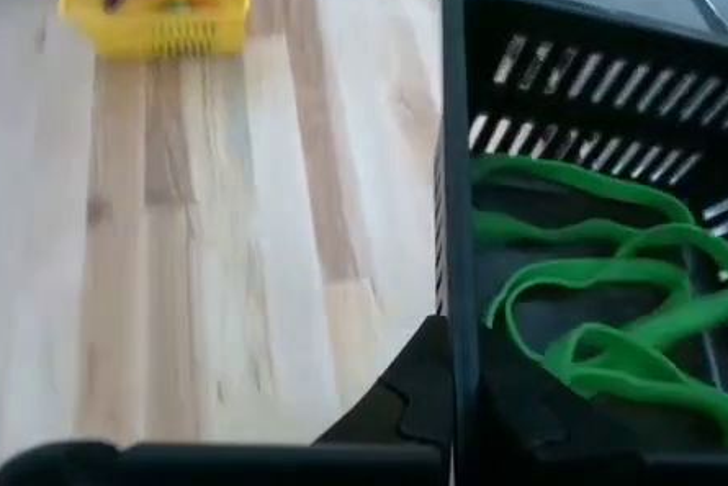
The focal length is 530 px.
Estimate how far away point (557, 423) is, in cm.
6.3
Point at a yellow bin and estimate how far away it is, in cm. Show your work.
Pixel: (198, 31)
Edges: (59, 3), (247, 3)
Size in the image = 247 − 59 = 188 px
Physical size ≈ 16.7 cm
Distance from the camera = focal length × physical size / size in the image = 530 × 16.7 / 188 = 47.1 cm
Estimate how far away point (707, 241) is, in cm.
16.1
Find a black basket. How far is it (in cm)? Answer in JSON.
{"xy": [725, 121], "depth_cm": 15.4}
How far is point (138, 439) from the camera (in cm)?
35.2
